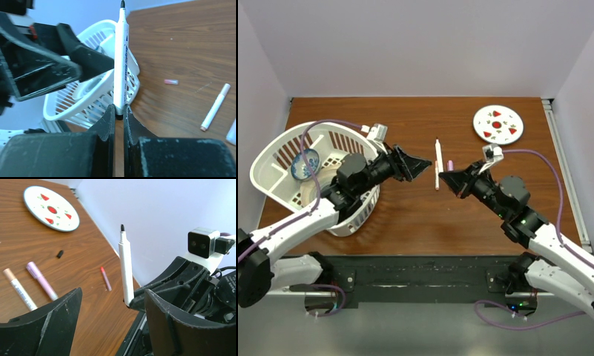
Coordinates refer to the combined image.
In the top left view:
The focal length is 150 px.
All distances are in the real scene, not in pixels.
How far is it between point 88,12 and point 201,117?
0.701 meters

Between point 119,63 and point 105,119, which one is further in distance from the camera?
point 119,63

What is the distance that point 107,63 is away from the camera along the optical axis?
0.205m

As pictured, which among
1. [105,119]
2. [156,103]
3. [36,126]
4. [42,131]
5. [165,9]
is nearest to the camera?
[105,119]

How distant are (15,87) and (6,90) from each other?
0.363 ft

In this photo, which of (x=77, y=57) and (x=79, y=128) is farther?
(x=79, y=128)

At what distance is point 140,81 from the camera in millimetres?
505

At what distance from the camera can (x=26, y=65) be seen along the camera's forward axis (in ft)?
0.547

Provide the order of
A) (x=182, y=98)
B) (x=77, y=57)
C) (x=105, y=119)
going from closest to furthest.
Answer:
(x=105, y=119) → (x=77, y=57) → (x=182, y=98)

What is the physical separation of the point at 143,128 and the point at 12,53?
0.559ft

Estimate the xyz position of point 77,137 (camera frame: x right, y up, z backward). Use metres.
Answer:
(-0.010, -0.011, -0.034)

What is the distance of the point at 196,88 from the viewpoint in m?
0.377

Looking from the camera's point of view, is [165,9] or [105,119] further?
[165,9]

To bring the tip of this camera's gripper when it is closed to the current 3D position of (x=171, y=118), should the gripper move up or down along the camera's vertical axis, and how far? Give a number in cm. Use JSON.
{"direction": "down", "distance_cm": 5.4}

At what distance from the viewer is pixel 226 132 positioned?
11.46 inches

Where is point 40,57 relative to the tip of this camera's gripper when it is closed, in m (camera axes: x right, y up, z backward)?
(-0.085, 0.053, -0.006)

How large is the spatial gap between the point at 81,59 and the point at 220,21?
1.516ft

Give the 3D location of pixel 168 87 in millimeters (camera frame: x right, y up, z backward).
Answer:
(141, 11, -427)

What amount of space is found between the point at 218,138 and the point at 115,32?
30.1 centimetres

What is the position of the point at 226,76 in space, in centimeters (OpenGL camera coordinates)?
(25.7, 3.4, -34.8)

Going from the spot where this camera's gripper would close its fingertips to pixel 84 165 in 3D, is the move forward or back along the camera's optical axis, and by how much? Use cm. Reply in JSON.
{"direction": "back", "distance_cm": 11.8}

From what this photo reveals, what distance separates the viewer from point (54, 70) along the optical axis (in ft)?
0.501

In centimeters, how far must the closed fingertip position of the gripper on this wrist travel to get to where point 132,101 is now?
33.0

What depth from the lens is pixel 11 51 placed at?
0.534ft

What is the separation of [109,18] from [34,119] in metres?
0.670

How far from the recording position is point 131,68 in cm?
44.6

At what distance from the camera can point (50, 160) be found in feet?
0.101
